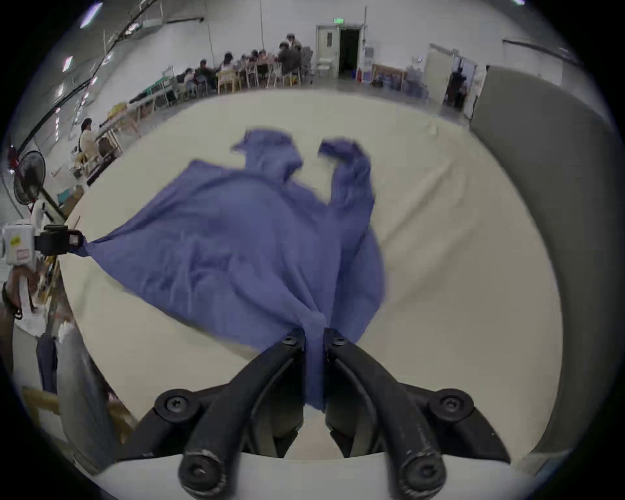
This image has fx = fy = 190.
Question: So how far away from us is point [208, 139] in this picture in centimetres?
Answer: 46.6

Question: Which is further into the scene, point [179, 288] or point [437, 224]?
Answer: point [437, 224]

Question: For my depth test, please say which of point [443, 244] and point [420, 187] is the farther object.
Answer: point [420, 187]

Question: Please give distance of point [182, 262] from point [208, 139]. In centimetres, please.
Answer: 46.1

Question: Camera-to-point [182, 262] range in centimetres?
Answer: 23.6

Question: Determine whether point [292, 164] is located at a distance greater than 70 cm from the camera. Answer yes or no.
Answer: No.

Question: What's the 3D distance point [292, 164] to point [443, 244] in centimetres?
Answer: 30.3

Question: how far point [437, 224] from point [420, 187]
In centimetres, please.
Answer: 9.6

